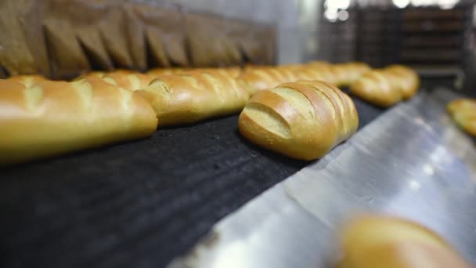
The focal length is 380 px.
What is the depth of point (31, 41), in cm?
66.4
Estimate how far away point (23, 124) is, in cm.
35.3
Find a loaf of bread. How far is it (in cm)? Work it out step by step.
Position in the image: (299, 118)
Endpoints: (238, 121), (357, 117)
Size in the image = √((357 − 238)² + (121 − 117)²) = 119 px
Physical size ≈ 15.0 cm
Depth = focal length × physical size ÷ size in the image = 380 × 15.0 ÷ 119 = 47.9 cm
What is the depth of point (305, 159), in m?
0.47
